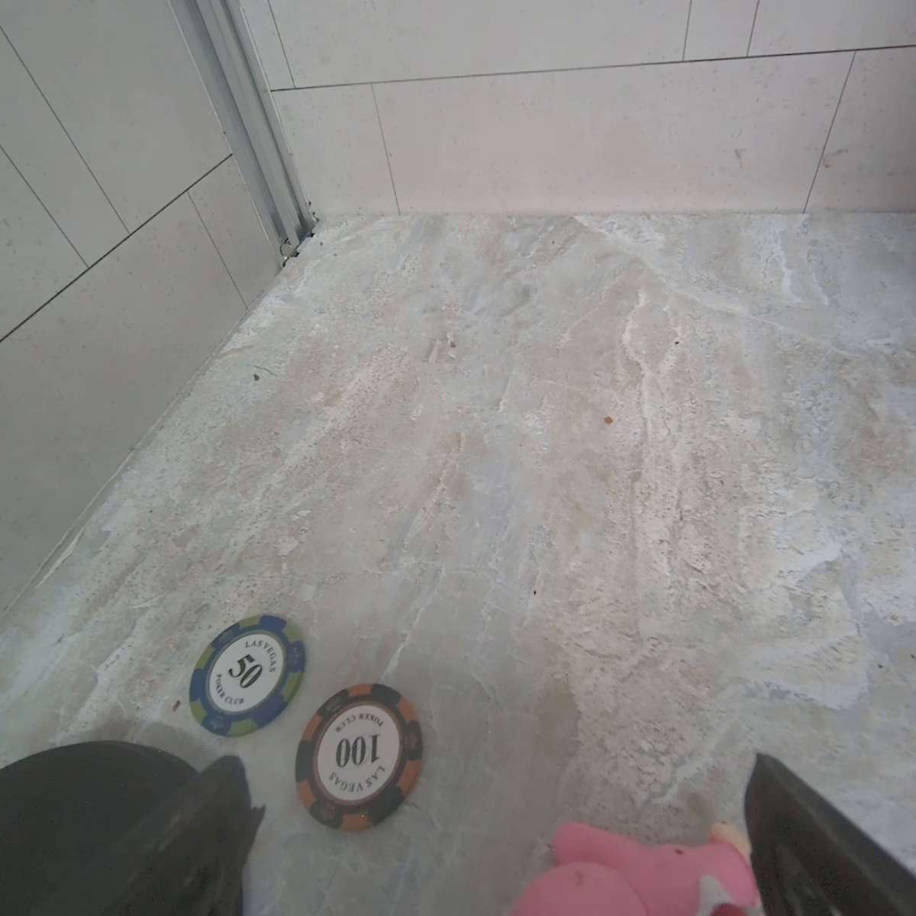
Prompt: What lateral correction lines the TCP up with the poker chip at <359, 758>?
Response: Left: 4.3 cm

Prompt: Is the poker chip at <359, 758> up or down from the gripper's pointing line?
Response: Down

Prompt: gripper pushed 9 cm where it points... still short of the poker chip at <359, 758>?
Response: No

